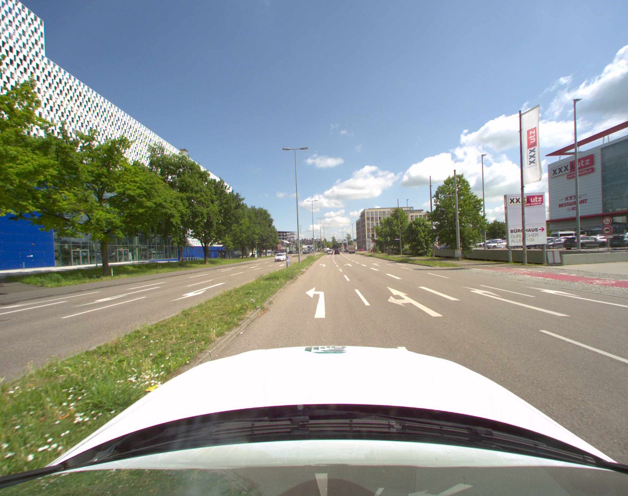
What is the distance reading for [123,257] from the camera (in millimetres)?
46316

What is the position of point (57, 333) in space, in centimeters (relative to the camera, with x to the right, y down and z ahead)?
(-539, 178, 549)

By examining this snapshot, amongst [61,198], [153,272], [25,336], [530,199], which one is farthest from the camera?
[153,272]

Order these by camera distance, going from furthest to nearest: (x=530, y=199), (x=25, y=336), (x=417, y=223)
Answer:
(x=417, y=223) → (x=530, y=199) → (x=25, y=336)

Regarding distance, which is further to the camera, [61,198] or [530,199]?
[530,199]

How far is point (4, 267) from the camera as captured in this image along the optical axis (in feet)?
95.7

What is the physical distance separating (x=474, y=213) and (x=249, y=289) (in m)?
27.8

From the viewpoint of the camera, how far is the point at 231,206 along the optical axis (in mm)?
40659

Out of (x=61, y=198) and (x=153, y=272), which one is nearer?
(x=61, y=198)

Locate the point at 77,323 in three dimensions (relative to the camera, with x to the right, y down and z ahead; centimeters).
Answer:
(-587, 186, 647)

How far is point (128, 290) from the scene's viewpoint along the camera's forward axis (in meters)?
13.8

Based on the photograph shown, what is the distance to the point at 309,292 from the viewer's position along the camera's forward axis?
9564mm

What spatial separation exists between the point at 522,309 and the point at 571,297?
10.9 feet

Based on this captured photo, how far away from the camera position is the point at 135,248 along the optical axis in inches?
2455

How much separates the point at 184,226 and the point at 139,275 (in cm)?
870

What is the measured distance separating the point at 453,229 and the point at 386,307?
26.9 meters

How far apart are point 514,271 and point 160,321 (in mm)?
18827

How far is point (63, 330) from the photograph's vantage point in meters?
5.75

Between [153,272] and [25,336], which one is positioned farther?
[153,272]

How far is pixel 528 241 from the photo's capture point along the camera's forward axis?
65.6 feet

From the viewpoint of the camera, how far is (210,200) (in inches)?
1438

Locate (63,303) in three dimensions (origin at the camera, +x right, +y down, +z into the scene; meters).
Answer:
(-10.09, 2.23, 10.53)

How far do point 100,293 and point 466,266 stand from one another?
24436 mm
